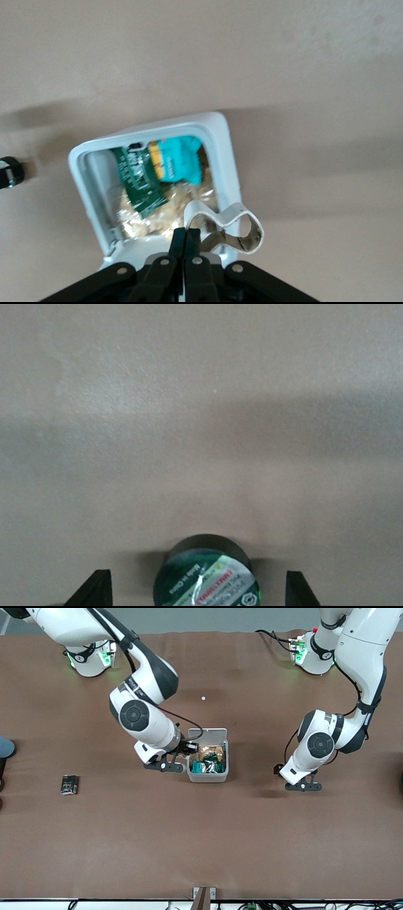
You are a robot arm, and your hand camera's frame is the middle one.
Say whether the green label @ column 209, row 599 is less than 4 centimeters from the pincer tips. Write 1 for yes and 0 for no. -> 1
